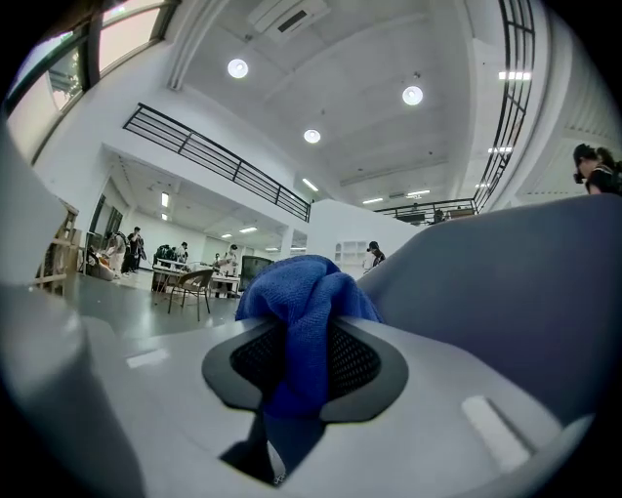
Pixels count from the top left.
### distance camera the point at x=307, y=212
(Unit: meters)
5.741

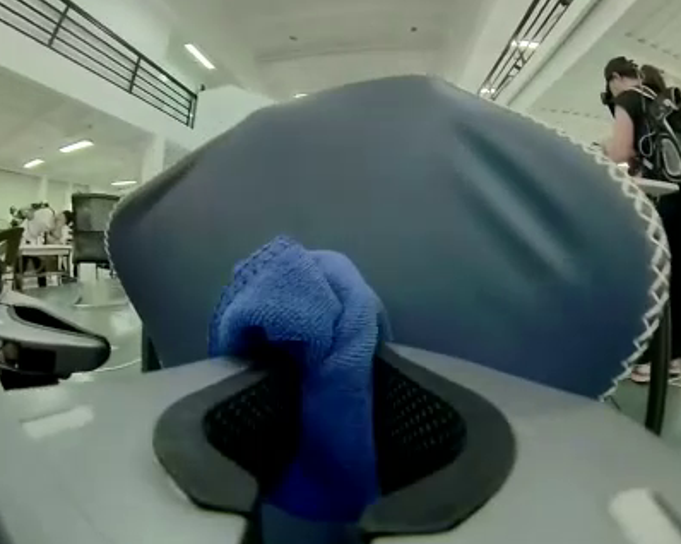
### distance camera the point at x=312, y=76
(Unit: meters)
6.507

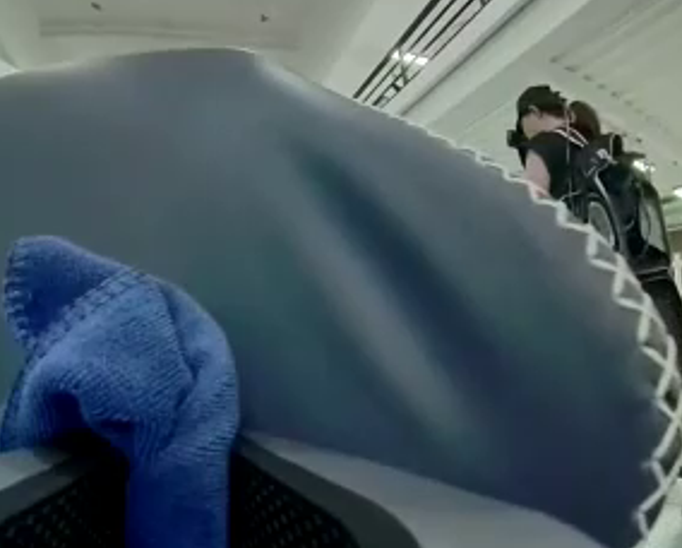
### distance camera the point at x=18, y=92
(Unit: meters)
0.147

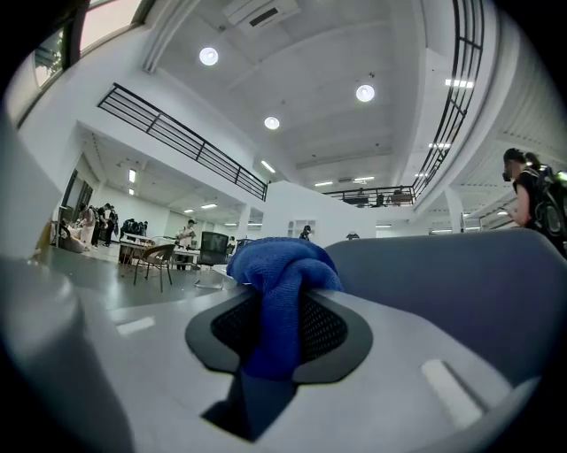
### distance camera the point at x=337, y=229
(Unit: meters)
3.593

